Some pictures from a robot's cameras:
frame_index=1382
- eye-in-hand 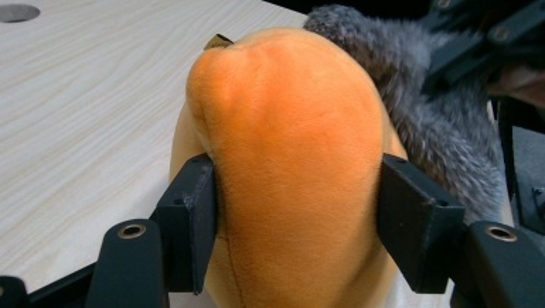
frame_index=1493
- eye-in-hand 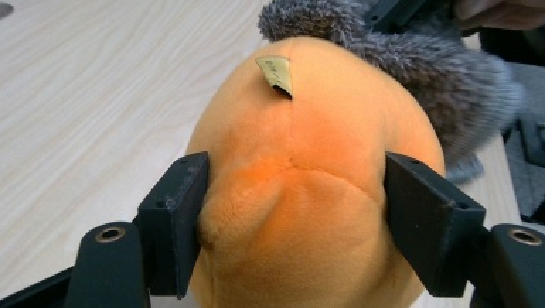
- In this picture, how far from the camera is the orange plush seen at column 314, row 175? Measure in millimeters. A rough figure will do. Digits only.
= 78
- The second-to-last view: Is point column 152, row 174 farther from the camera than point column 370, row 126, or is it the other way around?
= point column 152, row 174
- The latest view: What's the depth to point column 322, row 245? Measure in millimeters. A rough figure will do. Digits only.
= 77
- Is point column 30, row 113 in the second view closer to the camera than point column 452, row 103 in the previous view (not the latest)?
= no
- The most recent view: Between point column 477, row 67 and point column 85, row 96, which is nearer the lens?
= point column 477, row 67
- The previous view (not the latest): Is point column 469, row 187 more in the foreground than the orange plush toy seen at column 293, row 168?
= no
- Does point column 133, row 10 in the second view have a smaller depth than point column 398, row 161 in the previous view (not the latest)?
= no
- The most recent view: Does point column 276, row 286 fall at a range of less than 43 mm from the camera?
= no
